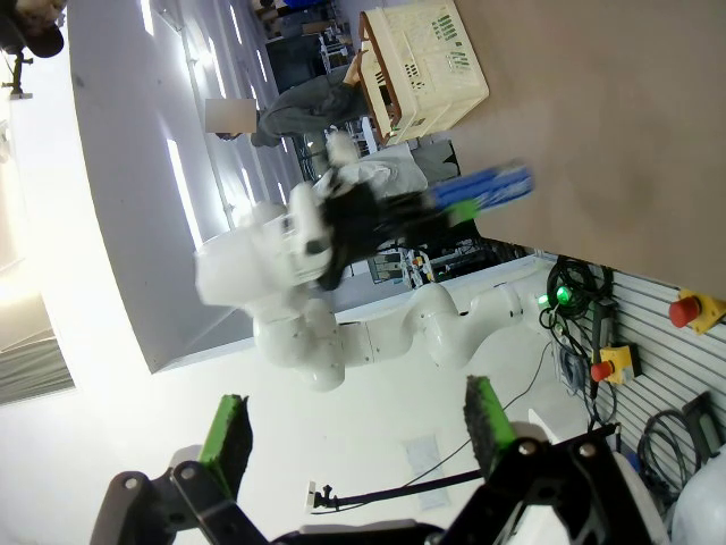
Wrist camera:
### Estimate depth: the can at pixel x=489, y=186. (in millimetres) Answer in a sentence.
The can at pixel x=489, y=186 is at a depth of 487 millimetres.

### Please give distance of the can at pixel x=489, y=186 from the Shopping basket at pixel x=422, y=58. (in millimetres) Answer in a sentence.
The distance from the can at pixel x=489, y=186 to the Shopping basket at pixel x=422, y=58 is 414 millimetres.

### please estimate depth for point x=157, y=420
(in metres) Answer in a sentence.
The distance between the lens and point x=157, y=420 is 2.123 metres.

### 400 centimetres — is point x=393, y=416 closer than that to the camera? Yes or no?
yes

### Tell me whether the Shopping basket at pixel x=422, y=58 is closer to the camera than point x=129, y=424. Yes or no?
yes

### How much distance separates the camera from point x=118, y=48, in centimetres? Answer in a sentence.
Point x=118, y=48 lies at roughly 244.6 centimetres from the camera.

